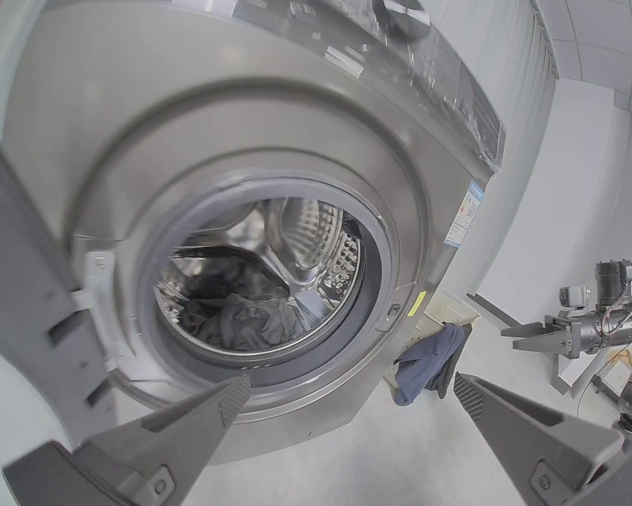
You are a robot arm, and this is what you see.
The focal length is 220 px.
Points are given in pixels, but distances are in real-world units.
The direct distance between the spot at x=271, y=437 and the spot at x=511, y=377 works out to 146.0 centimetres.
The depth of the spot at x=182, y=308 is 47.3 centimetres.
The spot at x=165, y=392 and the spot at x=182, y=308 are 28.0 centimetres apart.
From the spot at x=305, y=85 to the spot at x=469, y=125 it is 21.3 centimetres.
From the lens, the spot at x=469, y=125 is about 21.2 centimetres away.
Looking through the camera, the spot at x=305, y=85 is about 14.6 centimetres away.
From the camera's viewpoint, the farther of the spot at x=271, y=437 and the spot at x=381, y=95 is the spot at x=271, y=437.
